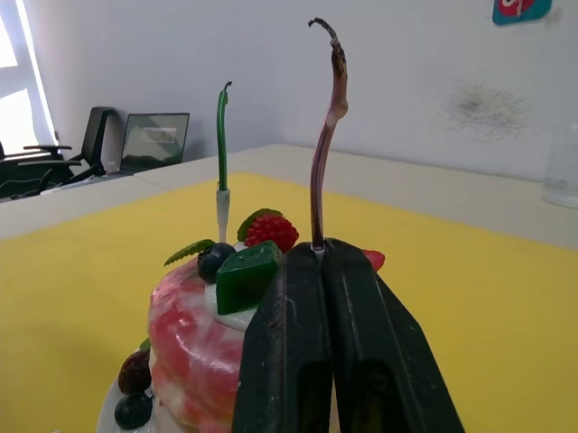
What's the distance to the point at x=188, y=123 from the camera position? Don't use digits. one hundred seven centimetres
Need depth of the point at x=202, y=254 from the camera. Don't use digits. thirteen centimetres
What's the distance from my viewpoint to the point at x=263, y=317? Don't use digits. seven centimetres
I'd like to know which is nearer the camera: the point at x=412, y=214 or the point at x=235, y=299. the point at x=235, y=299
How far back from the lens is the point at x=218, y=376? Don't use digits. eleven centimetres
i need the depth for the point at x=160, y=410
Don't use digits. thirteen centimetres
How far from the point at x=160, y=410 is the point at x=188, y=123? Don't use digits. one hundred three centimetres
